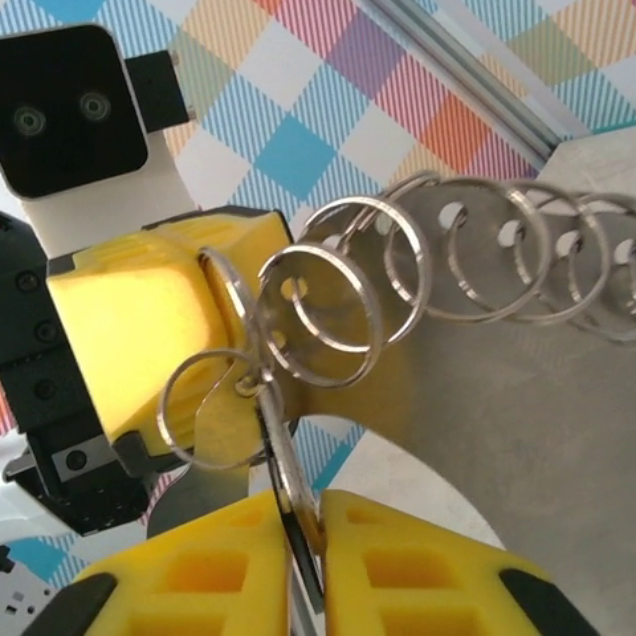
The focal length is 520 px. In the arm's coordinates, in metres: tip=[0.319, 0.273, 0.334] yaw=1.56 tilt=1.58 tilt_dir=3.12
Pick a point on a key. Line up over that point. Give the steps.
Key: pixel (293, 510)
Going straight down, the gripper lands at: (305, 516)
Offset right in the picture ~ 0.009 m (as if seen from straight overhead; perspective puts the point's pixel left of the landing spot)
Offset up in the picture ~ -0.011 m
Picture right, in the arm's axes = (cos(yaw), sin(yaw)) = (cos(1.56), sin(1.56)) = (0.011, 1.000)
Picture up, in the arm's axes = (-sin(yaw), cos(yaw)) = (-1.000, 0.011)
Move = offset right * picture right + offset up * picture up = 0.009 * (0.011, 1.000) + (-0.011) * (-1.000, 0.011) = (0.011, 0.009) m
Goal = tip + move = (0.319, 0.273) + (0.011, 0.009) = (0.330, 0.282) m
Distance to move = sqrt(0.011**2 + 0.009**2) = 0.014 m
Lined up to begin with (within 0.02 m)? 0.014 < 0.02, so yes
